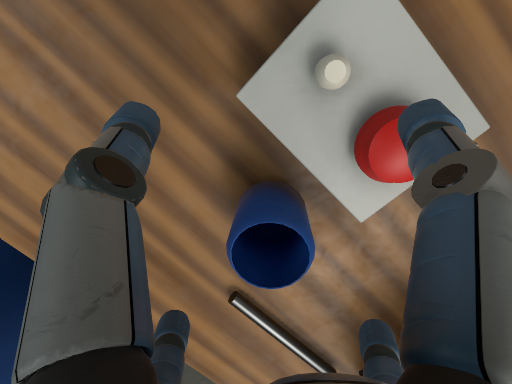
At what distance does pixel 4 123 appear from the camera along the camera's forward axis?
32.0 centimetres

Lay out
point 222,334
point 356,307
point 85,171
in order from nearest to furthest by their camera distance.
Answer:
point 85,171 < point 356,307 < point 222,334

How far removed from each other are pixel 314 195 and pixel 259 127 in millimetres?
106

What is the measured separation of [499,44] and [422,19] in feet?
0.261

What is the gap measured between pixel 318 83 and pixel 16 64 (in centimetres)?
32.7

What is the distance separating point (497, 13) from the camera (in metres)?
0.248

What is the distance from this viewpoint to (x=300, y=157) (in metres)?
0.256

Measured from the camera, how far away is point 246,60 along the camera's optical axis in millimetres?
277

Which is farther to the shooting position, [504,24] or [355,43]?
[504,24]

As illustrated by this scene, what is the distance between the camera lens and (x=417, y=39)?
0.213 m

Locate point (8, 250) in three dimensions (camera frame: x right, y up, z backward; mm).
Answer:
(-865, -204, -932)

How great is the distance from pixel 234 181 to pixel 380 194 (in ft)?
0.537

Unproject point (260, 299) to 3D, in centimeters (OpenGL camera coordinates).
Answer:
(0.7, -16.0, -39.8)

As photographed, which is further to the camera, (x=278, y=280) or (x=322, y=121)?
(x=278, y=280)

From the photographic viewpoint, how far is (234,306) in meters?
0.381

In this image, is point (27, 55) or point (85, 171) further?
point (27, 55)

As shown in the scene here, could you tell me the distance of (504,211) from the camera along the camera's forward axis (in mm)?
57

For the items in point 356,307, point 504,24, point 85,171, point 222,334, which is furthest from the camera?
point 222,334

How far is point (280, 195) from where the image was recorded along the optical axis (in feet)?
0.906

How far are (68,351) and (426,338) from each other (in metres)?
0.061

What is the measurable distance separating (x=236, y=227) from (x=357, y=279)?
8.76 inches

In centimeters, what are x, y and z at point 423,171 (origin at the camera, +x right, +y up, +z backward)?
(5.1, 0.6, -8.1)

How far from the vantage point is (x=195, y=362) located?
0.461 meters
